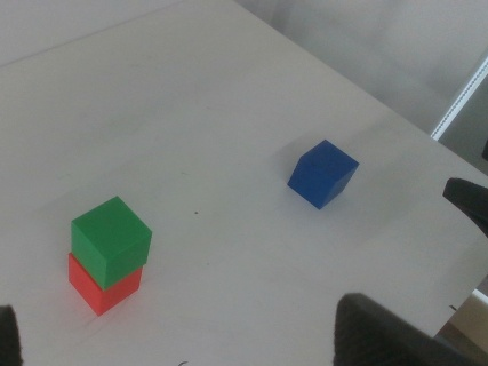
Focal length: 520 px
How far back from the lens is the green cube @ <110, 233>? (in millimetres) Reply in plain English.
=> Looking through the camera, the green cube @ <110, 233> is about 439 millimetres away.
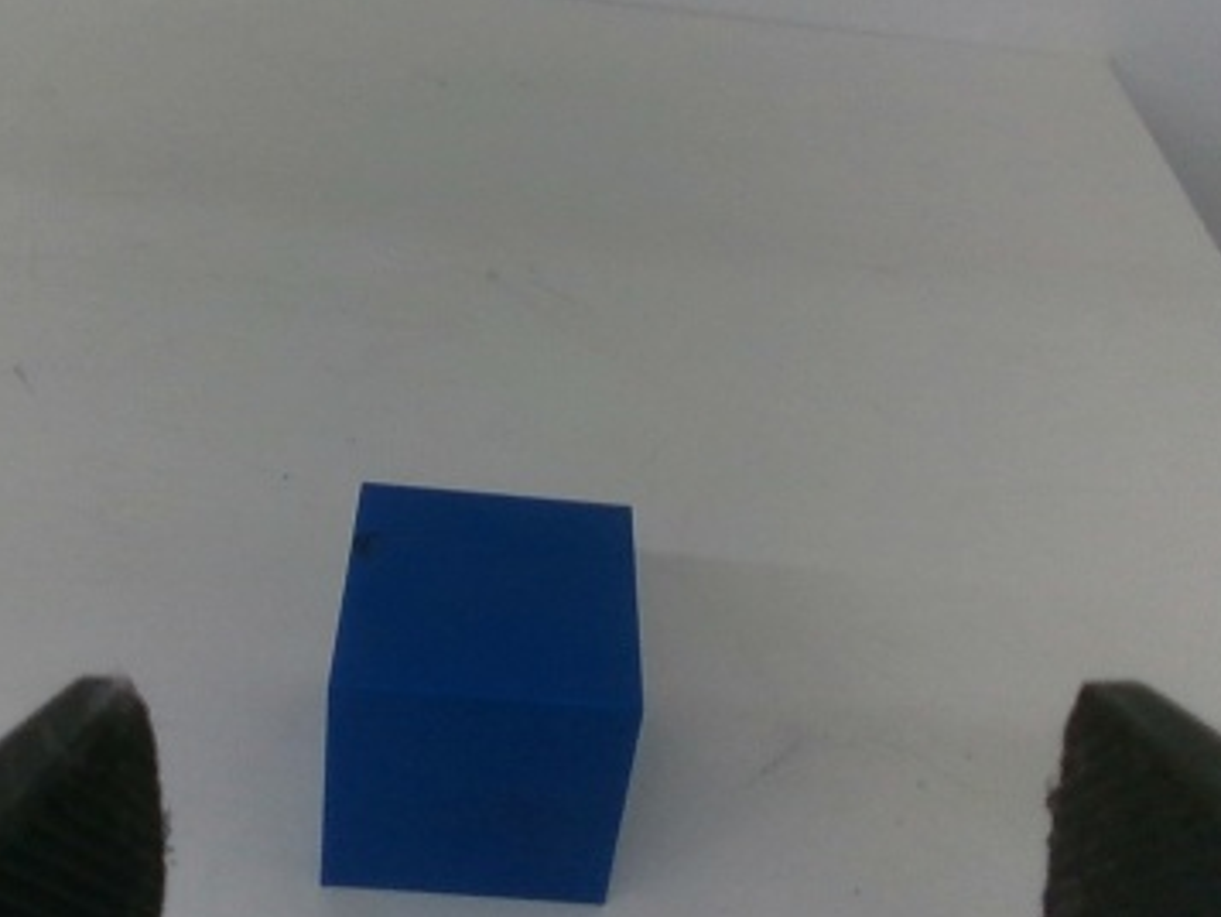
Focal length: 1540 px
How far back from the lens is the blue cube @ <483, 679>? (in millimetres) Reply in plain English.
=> Looking through the camera, the blue cube @ <483, 679> is about 241 millimetres away.
